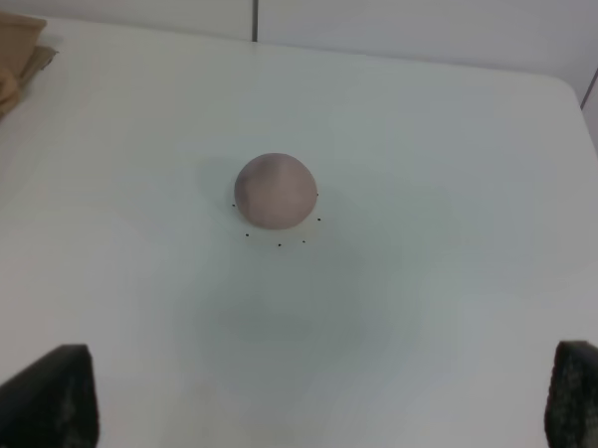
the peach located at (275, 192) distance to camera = 0.487 meters
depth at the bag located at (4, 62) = 0.611 meters
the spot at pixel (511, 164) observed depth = 0.594 meters
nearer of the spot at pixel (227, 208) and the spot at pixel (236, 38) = the spot at pixel (227, 208)
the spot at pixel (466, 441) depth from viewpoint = 0.398 meters
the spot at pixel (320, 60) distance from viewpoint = 0.703 meters
